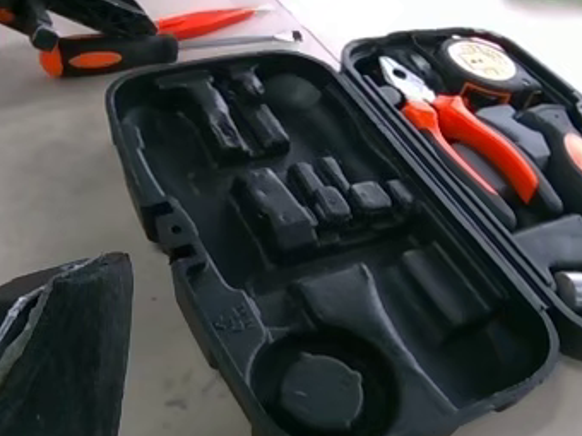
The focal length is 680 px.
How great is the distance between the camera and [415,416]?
0.876 feet

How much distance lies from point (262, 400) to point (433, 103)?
0.720ft

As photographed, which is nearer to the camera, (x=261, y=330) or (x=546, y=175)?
(x=261, y=330)

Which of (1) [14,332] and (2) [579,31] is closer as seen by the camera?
(1) [14,332]

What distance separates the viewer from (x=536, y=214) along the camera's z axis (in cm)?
37.0

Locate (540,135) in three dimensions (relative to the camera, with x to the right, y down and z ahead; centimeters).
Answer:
(15.0, -4.9, 40.5)

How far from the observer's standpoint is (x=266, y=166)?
1.209ft

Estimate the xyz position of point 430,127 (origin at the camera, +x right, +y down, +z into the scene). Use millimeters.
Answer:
(80, -52, 387)

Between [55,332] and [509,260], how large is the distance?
0.283 metres

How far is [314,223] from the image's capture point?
32.9 cm

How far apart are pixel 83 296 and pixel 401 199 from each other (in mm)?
280

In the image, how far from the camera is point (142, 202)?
313 mm

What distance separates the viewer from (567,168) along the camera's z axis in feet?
1.253

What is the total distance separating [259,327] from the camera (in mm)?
285

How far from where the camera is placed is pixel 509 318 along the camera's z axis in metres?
0.314

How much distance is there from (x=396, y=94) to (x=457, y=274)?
130 millimetres

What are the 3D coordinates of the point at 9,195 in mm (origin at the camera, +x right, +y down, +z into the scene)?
(-146, -11, 351)

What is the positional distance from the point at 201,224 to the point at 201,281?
1.69 inches

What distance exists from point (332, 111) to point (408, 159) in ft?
0.204

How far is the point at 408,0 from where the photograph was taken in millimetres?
562

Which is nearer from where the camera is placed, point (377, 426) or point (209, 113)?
point (377, 426)

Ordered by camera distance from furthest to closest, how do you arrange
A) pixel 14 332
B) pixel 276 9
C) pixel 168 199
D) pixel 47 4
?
pixel 276 9
pixel 47 4
pixel 168 199
pixel 14 332

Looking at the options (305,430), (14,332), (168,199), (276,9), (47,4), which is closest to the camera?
(14,332)
